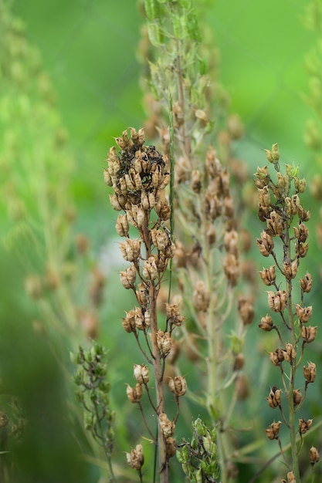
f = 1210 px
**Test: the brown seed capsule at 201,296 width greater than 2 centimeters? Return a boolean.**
False

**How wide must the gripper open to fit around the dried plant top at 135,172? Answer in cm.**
2.8 centimeters

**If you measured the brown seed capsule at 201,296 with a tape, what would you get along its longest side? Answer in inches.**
0.5 inches

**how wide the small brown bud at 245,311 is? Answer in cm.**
0.7 centimeters

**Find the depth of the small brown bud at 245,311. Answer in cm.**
55.3 centimeters

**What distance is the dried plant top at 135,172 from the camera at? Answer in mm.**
438 millimeters

